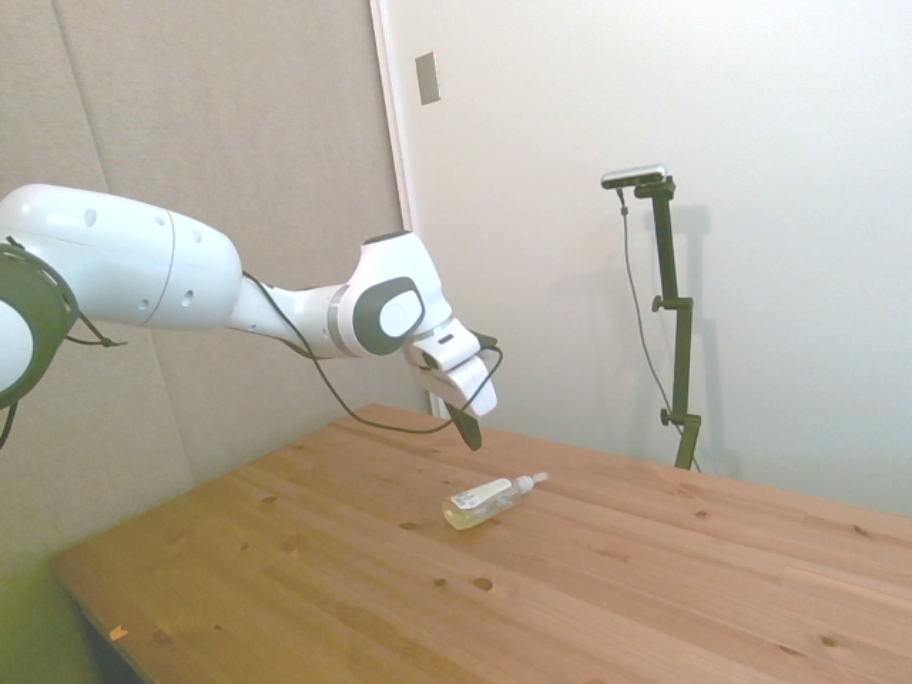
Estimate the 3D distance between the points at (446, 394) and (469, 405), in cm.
7.4
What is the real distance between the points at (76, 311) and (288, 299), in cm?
30.4
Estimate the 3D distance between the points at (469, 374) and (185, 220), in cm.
37.0
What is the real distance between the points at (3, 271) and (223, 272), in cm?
17.0
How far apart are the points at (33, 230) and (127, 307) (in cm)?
8.5
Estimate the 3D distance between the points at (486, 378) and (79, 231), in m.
0.46
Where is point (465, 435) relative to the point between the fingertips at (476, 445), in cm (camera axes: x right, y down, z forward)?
-1.8, -1.8, -1.7
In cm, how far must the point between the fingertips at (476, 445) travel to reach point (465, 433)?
3.4
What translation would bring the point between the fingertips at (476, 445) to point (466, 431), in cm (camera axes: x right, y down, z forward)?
-1.6, -2.6, -3.0
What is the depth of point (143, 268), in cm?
46.0
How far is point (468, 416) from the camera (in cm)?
82.5
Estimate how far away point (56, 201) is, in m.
0.43
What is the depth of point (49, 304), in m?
0.39
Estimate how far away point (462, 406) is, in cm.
76.5
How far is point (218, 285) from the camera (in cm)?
51.1
